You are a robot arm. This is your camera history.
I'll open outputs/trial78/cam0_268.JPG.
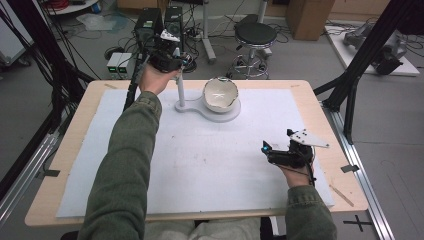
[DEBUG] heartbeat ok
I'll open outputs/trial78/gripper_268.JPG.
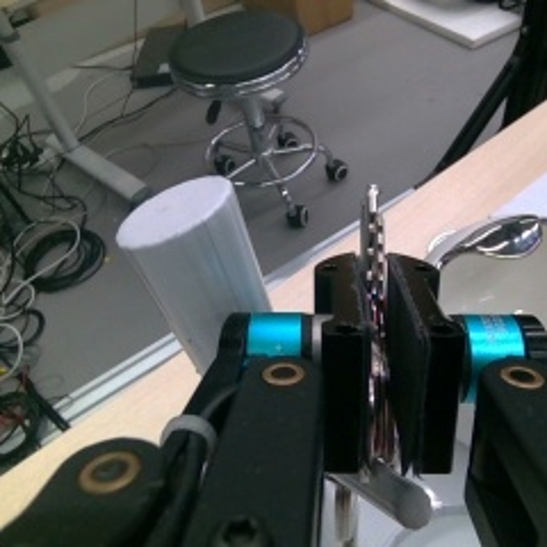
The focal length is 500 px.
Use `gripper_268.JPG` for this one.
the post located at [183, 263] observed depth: 76 millimetres
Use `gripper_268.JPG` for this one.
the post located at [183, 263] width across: 18 millimetres
